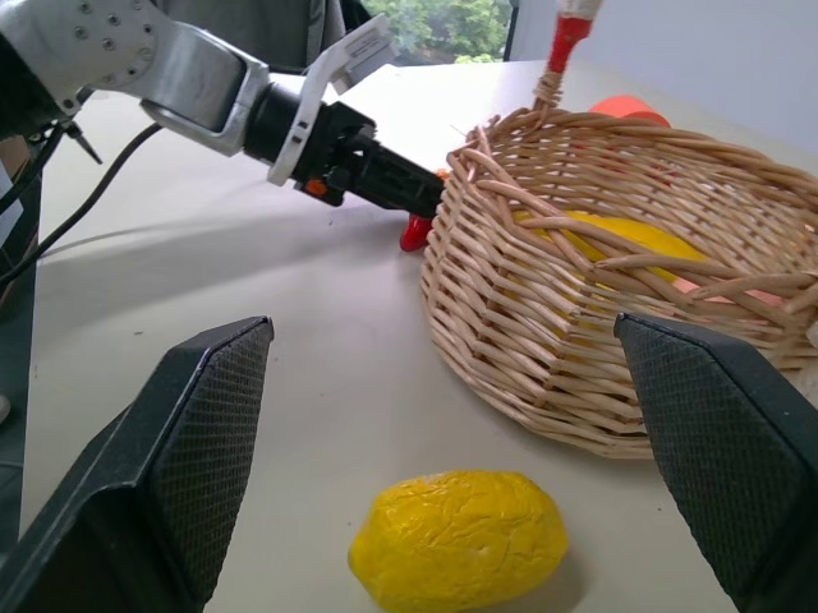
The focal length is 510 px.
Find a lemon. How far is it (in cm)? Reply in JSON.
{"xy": [459, 556], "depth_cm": 15.6}
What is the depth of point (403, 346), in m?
0.27
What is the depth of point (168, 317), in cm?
27.8
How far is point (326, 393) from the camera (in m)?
0.24
